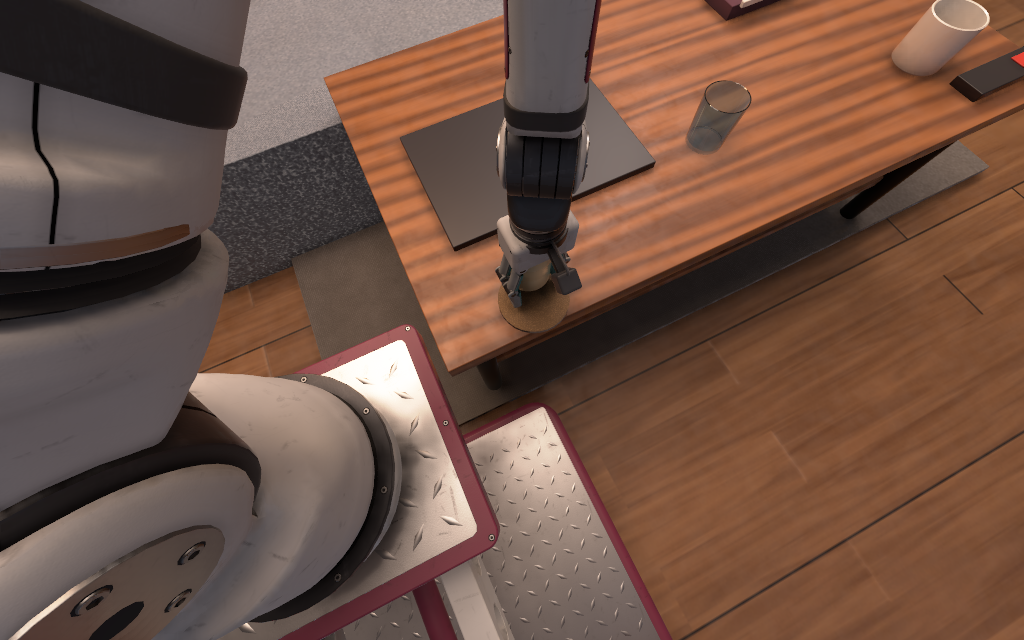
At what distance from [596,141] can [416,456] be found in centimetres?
60.4

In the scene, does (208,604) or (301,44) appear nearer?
(208,604)

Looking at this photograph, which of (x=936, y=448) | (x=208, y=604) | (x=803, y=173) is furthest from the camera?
(x=936, y=448)

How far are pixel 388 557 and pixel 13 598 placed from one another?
23.9 centimetres

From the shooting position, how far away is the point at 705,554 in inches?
33.70

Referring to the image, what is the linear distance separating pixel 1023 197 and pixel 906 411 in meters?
0.841

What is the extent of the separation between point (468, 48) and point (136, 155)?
89.0 cm

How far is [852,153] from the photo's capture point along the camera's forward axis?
2.197 feet

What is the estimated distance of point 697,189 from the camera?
65.4 cm

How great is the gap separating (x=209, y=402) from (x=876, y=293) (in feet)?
4.768

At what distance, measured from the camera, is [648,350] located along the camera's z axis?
3.361 feet

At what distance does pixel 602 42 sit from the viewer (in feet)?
2.592

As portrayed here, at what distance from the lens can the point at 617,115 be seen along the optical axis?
69.9 cm

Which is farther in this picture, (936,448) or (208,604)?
(936,448)

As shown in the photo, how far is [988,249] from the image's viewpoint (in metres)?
1.095

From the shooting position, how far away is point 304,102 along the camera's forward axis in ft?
2.831

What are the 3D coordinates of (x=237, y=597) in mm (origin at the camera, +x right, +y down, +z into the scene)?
(-134, 135, 187)

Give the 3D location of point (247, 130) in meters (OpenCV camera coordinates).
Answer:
(-0.578, -0.414, 0.839)

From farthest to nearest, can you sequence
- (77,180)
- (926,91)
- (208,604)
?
(926,91), (208,604), (77,180)

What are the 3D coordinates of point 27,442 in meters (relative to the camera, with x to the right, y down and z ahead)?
(-0.114, 0.029, 0.091)

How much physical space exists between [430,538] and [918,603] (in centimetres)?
113.7

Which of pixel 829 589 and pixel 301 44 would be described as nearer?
pixel 829 589

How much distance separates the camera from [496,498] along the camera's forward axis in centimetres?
69.2
